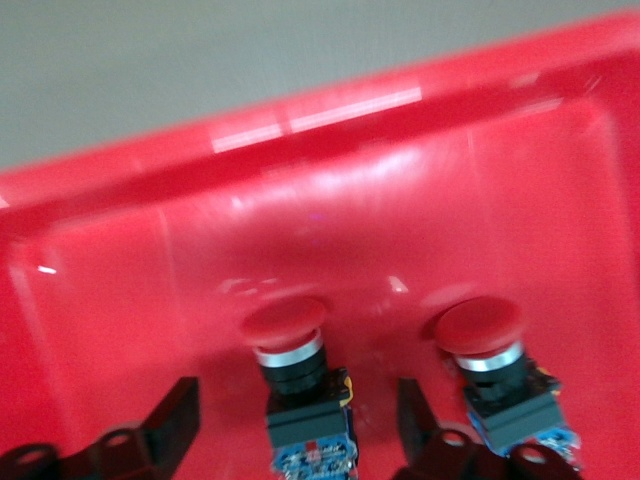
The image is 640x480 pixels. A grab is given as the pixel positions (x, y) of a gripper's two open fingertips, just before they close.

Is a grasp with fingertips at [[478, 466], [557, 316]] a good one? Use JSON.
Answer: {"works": true}

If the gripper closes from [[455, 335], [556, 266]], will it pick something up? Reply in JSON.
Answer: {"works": false, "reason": "finger_hits_object"}

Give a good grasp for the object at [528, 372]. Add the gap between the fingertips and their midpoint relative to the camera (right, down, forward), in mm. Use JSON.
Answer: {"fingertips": [[433, 395], [556, 345]], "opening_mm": 61, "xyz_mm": [79, 58, 178]}

